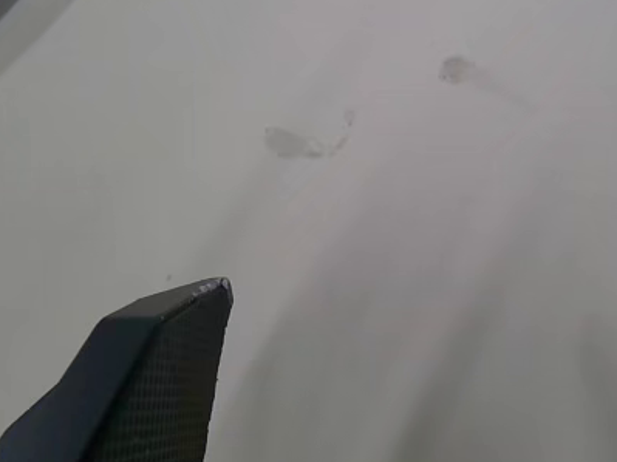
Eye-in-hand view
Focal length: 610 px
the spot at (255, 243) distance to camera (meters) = 0.156
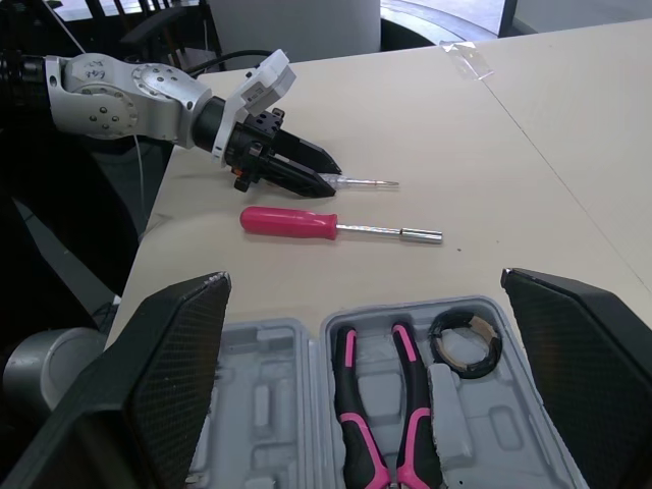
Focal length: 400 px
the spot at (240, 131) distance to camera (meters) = 0.359
